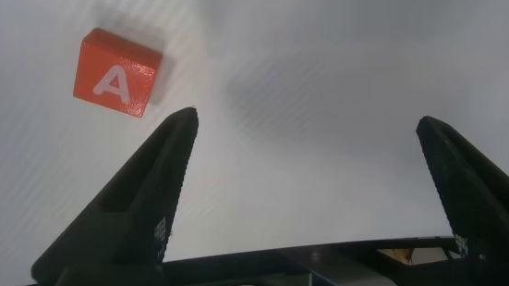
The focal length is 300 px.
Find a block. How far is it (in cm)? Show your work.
Location: (118, 64)
Endpoints: (103, 105), (125, 40)
Span in pixels = sqrt((125 - 103)**2 + (105 - 40)**2) = 69 px
True span ~ 3.1 cm
Depth = focal length * true span / span in pixels = 300 * 3.1 / 69 = 13.5 cm
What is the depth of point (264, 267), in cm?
27.8
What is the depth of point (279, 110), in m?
0.169
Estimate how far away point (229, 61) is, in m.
0.148
